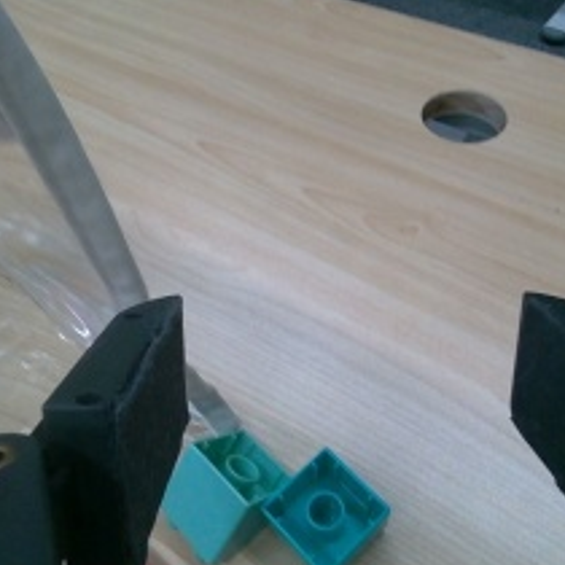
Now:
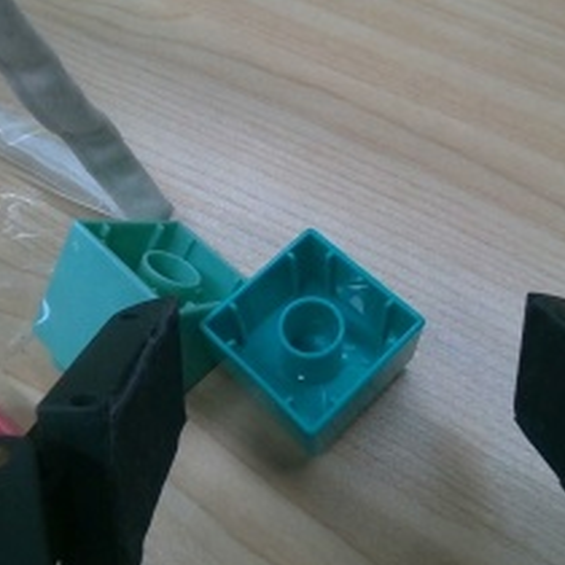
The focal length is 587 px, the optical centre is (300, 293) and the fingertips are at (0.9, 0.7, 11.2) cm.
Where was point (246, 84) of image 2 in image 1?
[285, 324]
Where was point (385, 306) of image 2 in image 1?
[368, 499]
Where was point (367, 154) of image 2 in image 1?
[363, 379]
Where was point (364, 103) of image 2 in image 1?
[362, 341]
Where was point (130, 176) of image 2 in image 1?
[218, 407]
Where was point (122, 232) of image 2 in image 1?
[214, 445]
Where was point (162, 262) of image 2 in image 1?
[238, 464]
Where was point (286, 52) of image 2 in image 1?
[311, 300]
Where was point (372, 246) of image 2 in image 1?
[365, 446]
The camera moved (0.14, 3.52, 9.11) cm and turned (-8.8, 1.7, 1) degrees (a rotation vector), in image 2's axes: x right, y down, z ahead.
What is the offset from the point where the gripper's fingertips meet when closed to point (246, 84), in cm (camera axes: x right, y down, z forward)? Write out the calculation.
Match in image 1: (285, 324)
Lens distortion: small
Without the rotation = (285, 324) rotated by (8.8, -1.7, -1) degrees = (267, 234)
Parallax in y = 234 - 84 = 150 px
Pixels from centre = 234 - 293 = -59 px
Depth = (focal length * move down - pixels from centre * move ahead) / parallax = (587 * 3.52 - (-59) * 9.11) / 150 = (2066.24 - (-537.49)) / 150 = 2603.73 / 150 = 17.4 cm
Right of the camera = (x - centre x) * depth / focal length = (246 - 300) * 17.4 / 587 = -1.6 cm
Down from the camera = (y - centre y) * depth / focal length = (84 - 293) * 17.4 / 587 = -6.2 cm
Offset = (right, down, depth) - fingertips = (-1.6, -6.2, 17.4) - (0.9, 0.7, 11.2) = (-2.5, -6.9, 6.2) cm
Would closing now pinch that exact spot? no
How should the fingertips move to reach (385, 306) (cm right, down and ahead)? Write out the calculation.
Match in image 1: (368, 499)
Lens distortion: small
Without the rotation = (368, 499) rotated by (8.8, -1.7, -1) degrees = (351, 401)
Parallax in y = 401 - 306 = 95 px
Pixels from centre = 401 - 293 = 108 px
Depth = (focal length * move down - pixels from centre * move ahead) / parallax = (587 * 3.52 - 108 * 9.11) / 95 = (2066.24 - 983.88) / 95 = 1082.36 / 95 = 11.4 cm
Right of the camera = (x - centre x) * depth / focal length = (385 - 300) * 11.4 / 587 = 1.7 cm
Down from the camera = (y - centre y) * depth / focal length = (306 - 293) * 11.4 / 587 = 0.3 cm
Offset = (right, down, depth) - fingertips = (1.7, 0.3, 11.4) - (0.9, 0.7, 11.2) = (0.8, -0.4, 0.2) cm
Would closing now pinch that exact spot? yes
